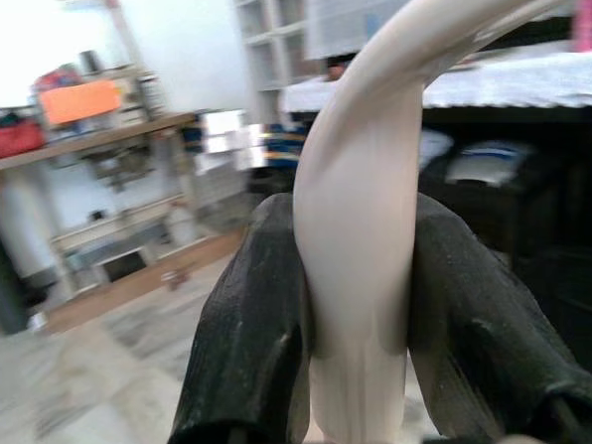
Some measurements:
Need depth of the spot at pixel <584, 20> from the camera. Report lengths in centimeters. 90.5
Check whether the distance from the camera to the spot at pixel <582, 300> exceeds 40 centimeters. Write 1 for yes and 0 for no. 1
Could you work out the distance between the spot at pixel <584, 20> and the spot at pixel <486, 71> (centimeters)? 22.5
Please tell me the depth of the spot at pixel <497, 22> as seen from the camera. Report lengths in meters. 0.085
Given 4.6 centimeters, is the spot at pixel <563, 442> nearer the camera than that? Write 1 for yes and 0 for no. 0
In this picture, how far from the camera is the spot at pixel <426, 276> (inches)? 2.6
